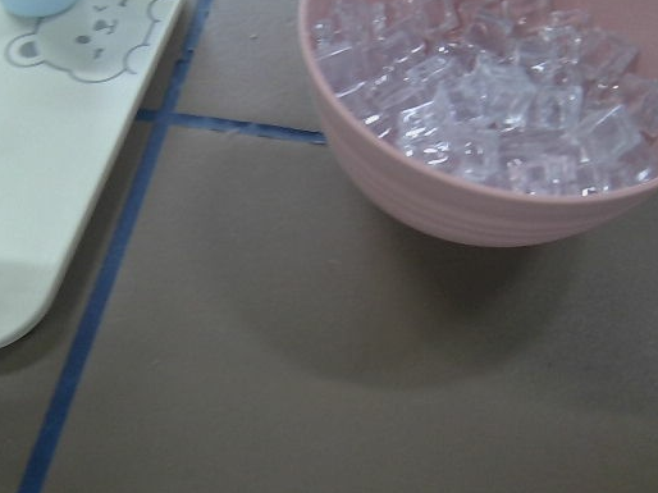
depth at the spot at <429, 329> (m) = 0.303
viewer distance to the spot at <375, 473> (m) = 0.265
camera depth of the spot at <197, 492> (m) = 0.255
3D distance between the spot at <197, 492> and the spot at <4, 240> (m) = 0.170
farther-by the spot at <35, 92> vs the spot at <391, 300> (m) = 0.055
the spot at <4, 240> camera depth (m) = 0.310
